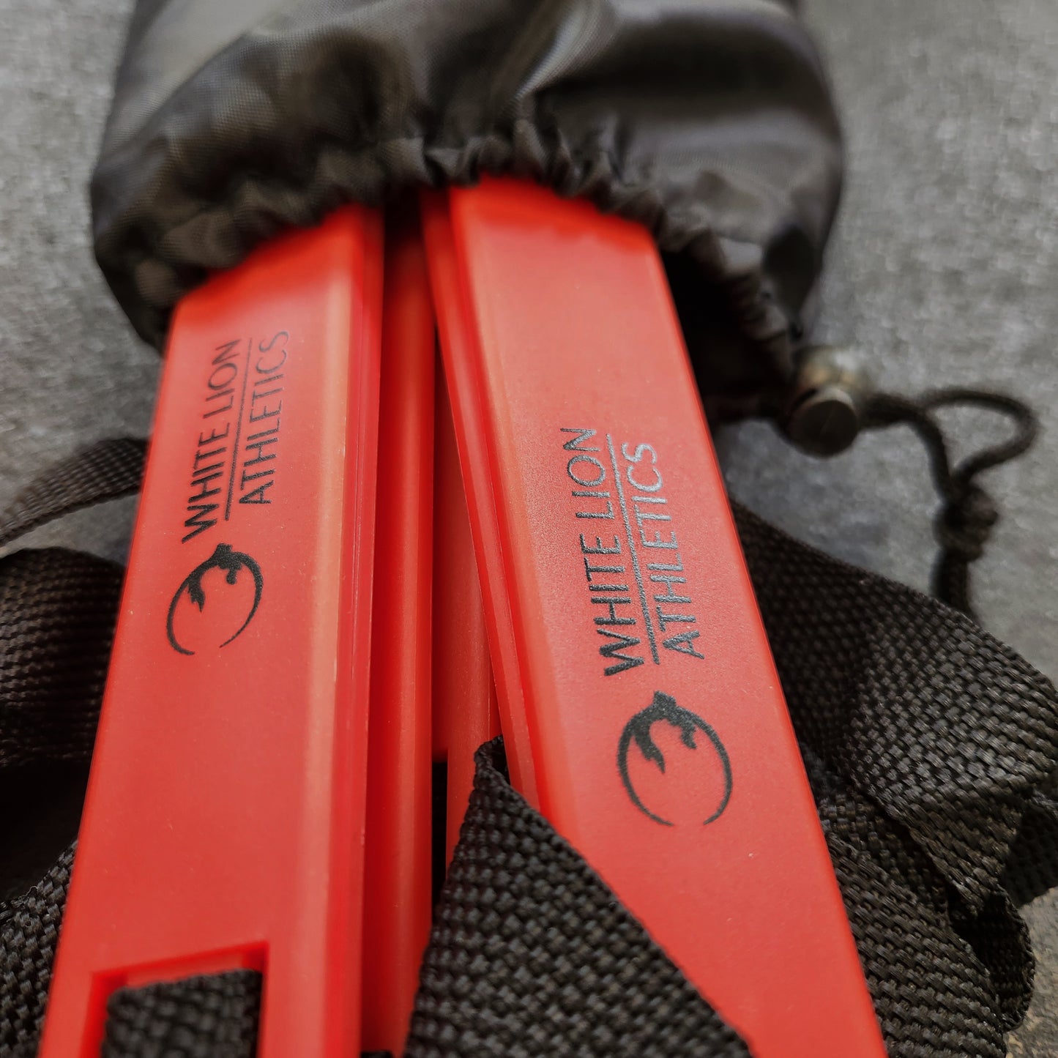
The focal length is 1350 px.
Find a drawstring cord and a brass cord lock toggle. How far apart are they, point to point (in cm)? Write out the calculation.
Drawstring cord: at (960, 479), depth: about 22.4 cm
Brass cord lock toggle: at (826, 400), depth: about 22.2 cm
Difference across the image: about 2.6 cm
Depth difference = 22.4 - 22.2 = 0.2 cm
Distance = sqrt(difference across the image^2 + depth difference^2) = sqrt(2.6^2 + 0.2^2) = 2.6 cm
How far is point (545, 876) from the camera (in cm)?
15.1
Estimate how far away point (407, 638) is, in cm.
18.2
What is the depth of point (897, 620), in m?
0.191
